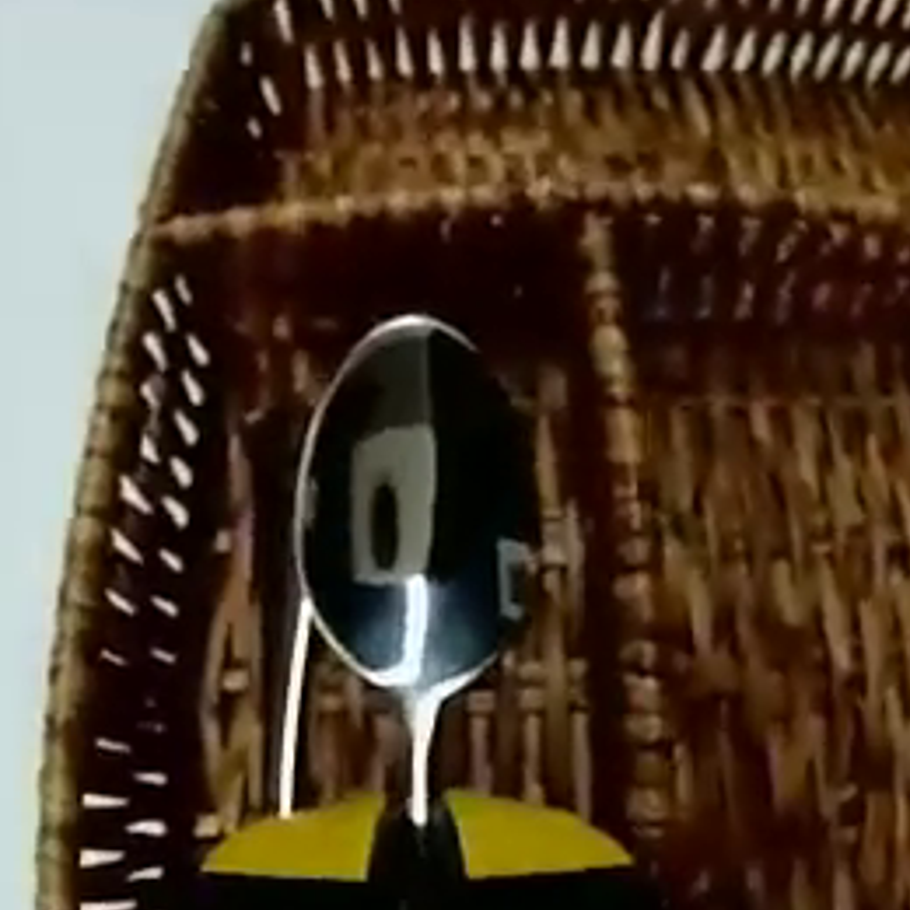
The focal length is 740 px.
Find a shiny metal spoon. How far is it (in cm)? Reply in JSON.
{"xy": [414, 505], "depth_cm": 12.8}
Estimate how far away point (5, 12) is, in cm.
28.2
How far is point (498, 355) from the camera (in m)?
0.15
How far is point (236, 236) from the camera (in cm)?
12.8
